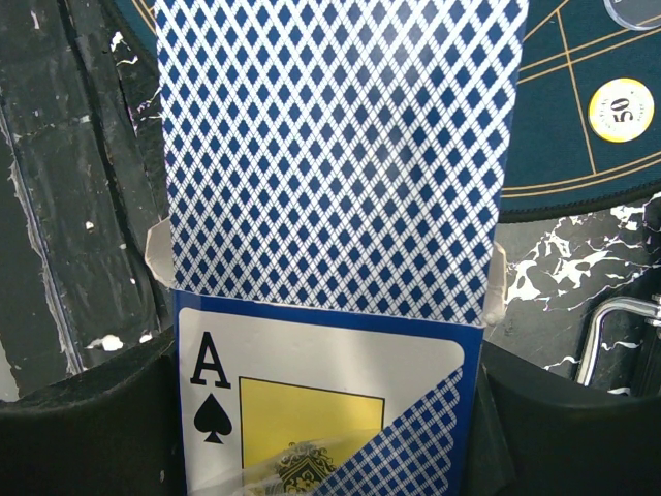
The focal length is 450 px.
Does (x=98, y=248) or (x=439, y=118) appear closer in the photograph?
(x=439, y=118)

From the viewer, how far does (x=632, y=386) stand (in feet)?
1.00

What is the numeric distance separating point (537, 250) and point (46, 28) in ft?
1.26

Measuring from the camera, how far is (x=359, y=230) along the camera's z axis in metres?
0.08

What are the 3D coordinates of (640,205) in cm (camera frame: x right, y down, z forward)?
(20.9, -2.9, 30.3)

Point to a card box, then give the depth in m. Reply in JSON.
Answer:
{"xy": [322, 397], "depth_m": 0.088}

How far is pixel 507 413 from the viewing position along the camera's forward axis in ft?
0.24

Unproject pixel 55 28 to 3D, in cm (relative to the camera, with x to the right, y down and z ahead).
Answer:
(-19.9, -15.9, 31.9)

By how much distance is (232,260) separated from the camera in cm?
8.7

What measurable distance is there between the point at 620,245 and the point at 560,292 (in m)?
0.05

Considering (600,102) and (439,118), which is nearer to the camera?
(439,118)

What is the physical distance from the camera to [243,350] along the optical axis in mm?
91

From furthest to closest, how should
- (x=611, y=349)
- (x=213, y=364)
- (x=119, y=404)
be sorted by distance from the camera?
(x=611, y=349) > (x=213, y=364) > (x=119, y=404)

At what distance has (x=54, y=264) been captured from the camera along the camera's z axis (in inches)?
13.11

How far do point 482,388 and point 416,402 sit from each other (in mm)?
13

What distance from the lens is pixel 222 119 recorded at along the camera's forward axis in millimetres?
81

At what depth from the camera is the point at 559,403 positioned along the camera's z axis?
62 millimetres

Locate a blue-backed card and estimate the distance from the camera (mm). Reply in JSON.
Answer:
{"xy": [340, 155], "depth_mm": 78}

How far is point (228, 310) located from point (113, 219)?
281mm
